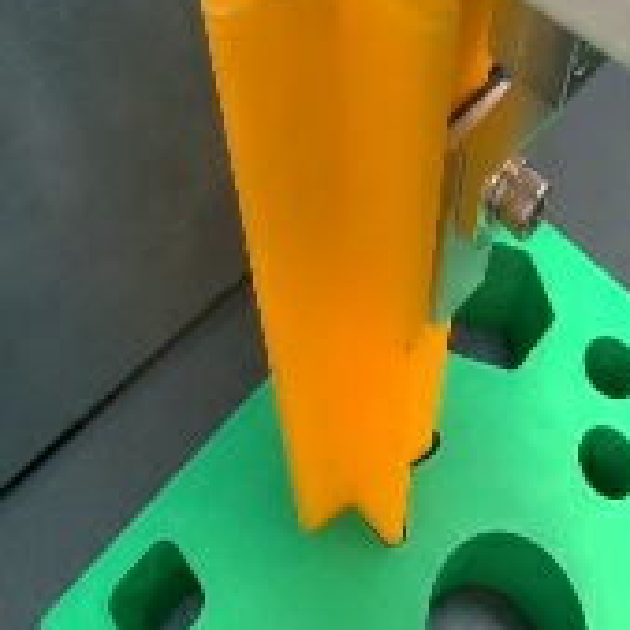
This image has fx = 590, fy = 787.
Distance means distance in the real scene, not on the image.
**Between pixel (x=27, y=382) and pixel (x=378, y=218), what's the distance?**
212mm.

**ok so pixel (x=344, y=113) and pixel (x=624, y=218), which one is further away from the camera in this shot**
Pixel (x=624, y=218).

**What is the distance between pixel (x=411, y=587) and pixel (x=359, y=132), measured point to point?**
131mm.

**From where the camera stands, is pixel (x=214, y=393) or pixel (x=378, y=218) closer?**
Pixel (x=378, y=218).

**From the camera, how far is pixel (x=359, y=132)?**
105mm.

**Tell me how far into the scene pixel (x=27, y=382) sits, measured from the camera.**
268mm.

